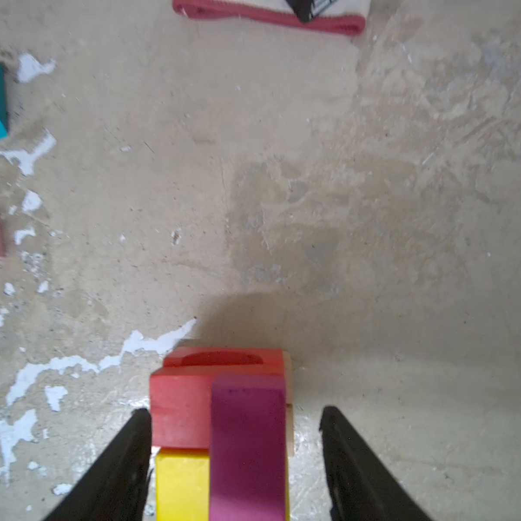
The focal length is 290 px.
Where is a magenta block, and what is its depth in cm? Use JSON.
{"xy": [248, 446], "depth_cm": 10.8}
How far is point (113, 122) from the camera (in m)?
0.210
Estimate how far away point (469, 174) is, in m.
0.178
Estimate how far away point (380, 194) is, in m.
0.184
